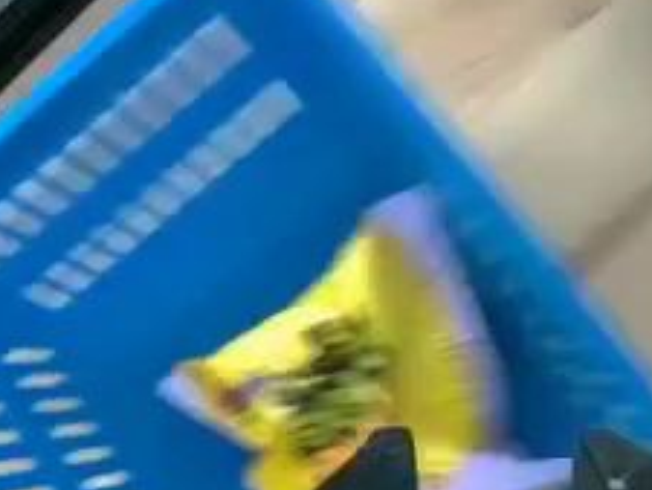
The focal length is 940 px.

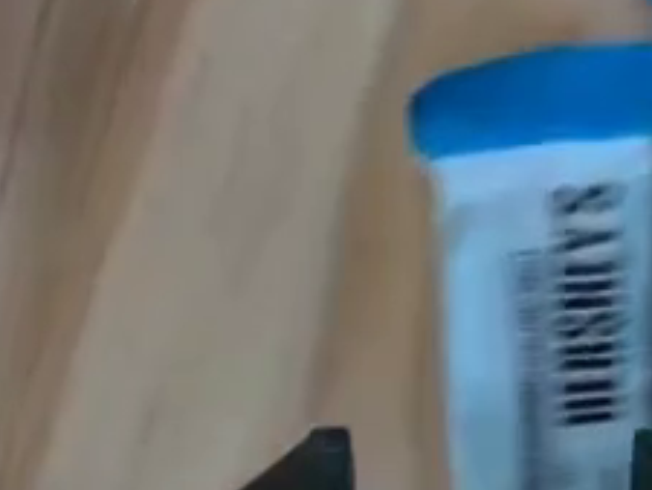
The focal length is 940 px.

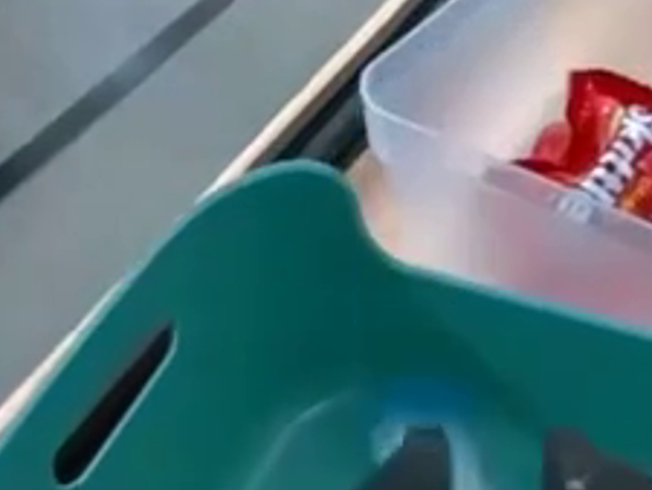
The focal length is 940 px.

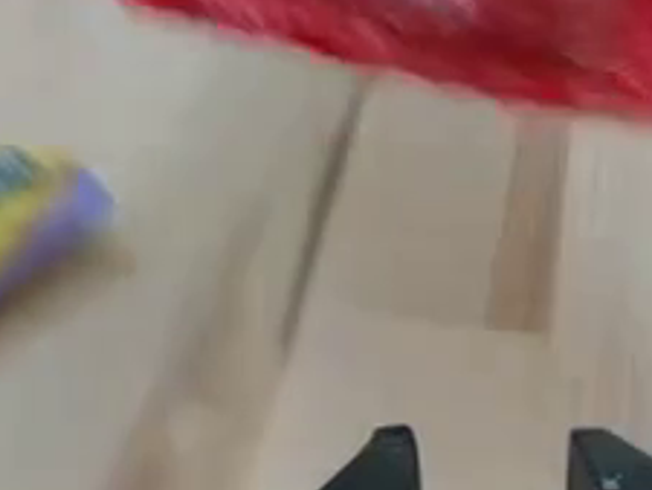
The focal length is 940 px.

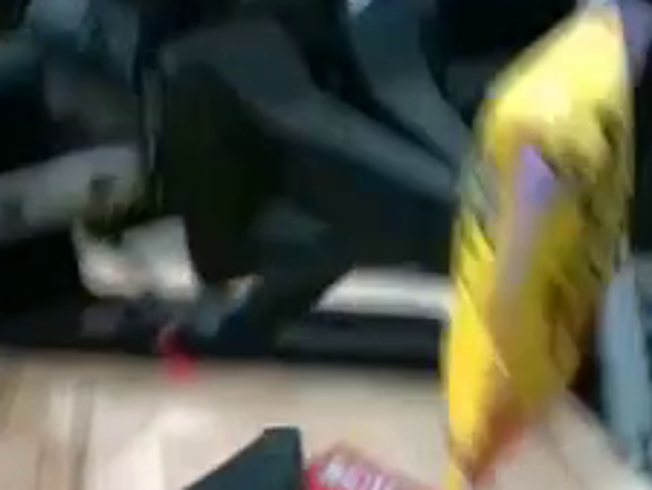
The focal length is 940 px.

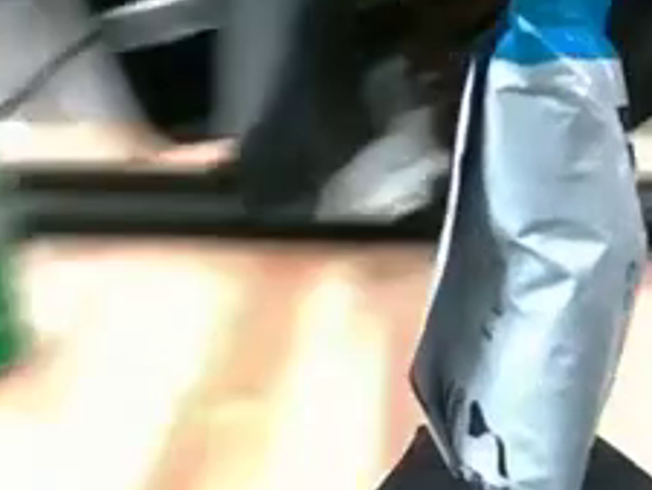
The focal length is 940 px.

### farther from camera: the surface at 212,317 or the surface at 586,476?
The surface at 212,317.

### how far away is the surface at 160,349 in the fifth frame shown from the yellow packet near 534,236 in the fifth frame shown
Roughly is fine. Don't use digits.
Forty-seven centimetres.

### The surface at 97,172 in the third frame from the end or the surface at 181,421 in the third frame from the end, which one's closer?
The surface at 181,421 in the third frame from the end.

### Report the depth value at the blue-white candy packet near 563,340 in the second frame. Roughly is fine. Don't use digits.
Twelve centimetres.

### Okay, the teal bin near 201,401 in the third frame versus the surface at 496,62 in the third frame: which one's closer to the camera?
The teal bin near 201,401 in the third frame.

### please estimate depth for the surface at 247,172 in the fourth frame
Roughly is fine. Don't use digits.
Nineteen centimetres.

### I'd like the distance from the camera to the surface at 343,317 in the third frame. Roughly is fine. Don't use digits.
Twenty-six centimetres.

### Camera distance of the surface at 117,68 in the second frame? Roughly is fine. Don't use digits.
Thirteen centimetres.

